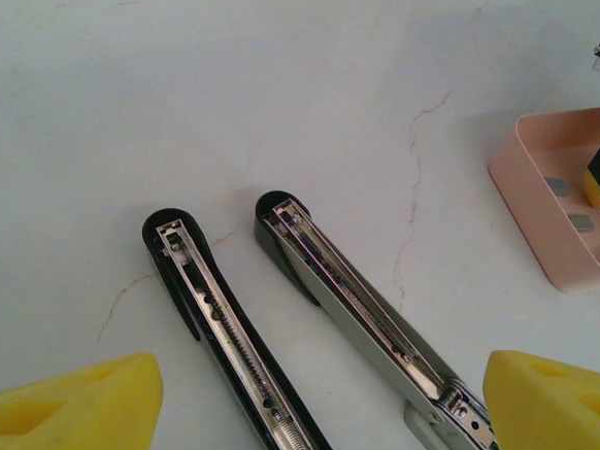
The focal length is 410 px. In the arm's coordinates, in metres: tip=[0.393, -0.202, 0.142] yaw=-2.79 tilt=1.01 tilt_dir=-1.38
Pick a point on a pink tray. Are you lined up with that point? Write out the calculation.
Pink tray: pixel (555, 144)
Spot straight below the gripper: (266, 414)
Gap right in the picture: about 0.230 m
Gap up in the picture: about 0.210 m
Picture right, in the arm's axes = (cos(yaw), sin(yaw)) = (cos(-2.79), sin(-2.79)) = (-0.939, -0.344)
Picture up, in the arm's axes = (-sin(yaw), cos(yaw)) = (0.344, -0.939)
Move = gap right * picture right + gap up * picture up = 0.230 * (-0.939, -0.344) + 0.210 * (0.344, -0.939) = (-0.144, -0.276) m
Target = tip + move = (0.393, -0.202) + (-0.144, -0.276) = (0.249, -0.478) m
Distance to move = sqrt((-0.144)^2 + (-0.276)^2) = 0.311 m
Lined up (within 0.02 m)? 0.311 >= 0.02, so no
